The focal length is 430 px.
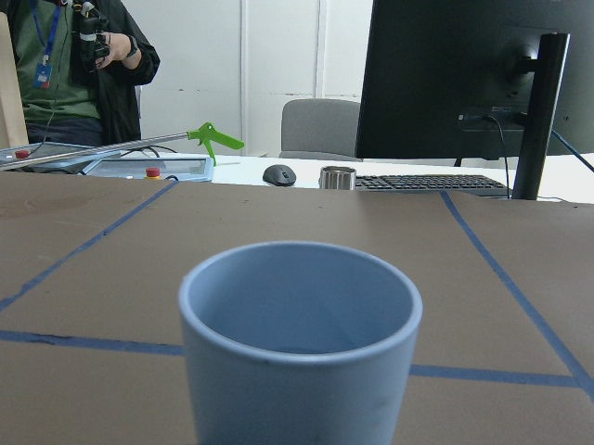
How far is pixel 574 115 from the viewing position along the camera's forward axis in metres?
0.794

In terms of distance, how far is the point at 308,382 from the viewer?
0.106 meters

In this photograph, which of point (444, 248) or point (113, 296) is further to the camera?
point (444, 248)

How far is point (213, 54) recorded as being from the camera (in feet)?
7.907

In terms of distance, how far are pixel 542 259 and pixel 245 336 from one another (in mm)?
373

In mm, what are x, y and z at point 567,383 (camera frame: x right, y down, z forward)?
(163, 98, 258)

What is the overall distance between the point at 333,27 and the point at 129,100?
1216mm

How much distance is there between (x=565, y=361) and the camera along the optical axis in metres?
0.279

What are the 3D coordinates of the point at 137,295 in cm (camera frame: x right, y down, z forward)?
(-12.7, 5.9, 33.9)

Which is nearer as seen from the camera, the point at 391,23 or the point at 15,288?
the point at 15,288

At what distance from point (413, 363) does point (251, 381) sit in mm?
190

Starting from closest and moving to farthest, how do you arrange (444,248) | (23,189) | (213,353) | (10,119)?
(213,353) < (444,248) < (23,189) < (10,119)

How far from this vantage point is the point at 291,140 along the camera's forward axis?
2162mm

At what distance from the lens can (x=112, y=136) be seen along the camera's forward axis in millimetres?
1633

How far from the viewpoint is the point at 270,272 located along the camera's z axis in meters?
0.176

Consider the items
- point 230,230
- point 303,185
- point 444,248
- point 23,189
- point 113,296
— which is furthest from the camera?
point 303,185

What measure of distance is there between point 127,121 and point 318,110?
894 millimetres

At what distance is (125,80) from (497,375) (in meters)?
1.750

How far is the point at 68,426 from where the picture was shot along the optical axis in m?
0.214

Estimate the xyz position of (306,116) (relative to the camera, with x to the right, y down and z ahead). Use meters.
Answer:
(0.043, -0.520, 2.127)

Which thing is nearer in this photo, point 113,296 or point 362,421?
point 362,421

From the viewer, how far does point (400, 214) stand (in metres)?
0.553

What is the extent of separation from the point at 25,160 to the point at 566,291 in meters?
1.094
